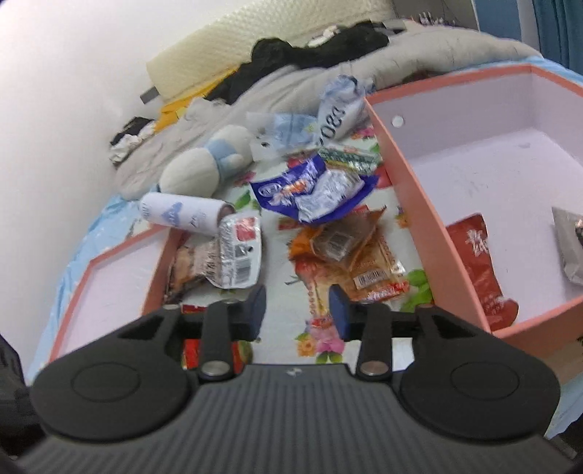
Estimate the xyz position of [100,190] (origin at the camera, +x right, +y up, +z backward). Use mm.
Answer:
(-1321, 250, -1478)

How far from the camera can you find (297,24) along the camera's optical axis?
57.58 inches

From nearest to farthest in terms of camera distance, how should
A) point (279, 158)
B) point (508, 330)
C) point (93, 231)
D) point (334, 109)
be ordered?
point (508, 330)
point (334, 109)
point (279, 158)
point (93, 231)

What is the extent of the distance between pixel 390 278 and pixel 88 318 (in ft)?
1.901

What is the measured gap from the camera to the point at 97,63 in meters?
1.464

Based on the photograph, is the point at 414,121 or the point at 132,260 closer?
the point at 414,121

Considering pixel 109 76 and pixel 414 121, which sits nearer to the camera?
pixel 414 121

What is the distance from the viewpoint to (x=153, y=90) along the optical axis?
1.732m

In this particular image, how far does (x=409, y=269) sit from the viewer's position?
25.8cm

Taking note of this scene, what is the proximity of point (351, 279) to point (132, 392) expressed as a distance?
0.244 m

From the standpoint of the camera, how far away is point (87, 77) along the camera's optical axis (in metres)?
1.410

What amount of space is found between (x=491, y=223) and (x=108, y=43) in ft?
8.302

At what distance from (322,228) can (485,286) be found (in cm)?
18.5

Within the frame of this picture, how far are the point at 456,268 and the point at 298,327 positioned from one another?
0.185 metres

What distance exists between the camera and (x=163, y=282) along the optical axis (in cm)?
39.7

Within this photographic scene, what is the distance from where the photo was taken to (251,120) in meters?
0.562

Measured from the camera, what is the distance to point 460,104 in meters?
0.312

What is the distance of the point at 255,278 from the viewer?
31.9cm

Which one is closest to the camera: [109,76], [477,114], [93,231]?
[477,114]

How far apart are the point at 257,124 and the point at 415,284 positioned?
0.475 m

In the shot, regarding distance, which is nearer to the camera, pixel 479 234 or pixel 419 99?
pixel 479 234

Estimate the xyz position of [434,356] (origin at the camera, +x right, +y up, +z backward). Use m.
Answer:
(0.035, -0.033, -0.056)

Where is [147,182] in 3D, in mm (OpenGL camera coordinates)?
(-441, 133, -715)
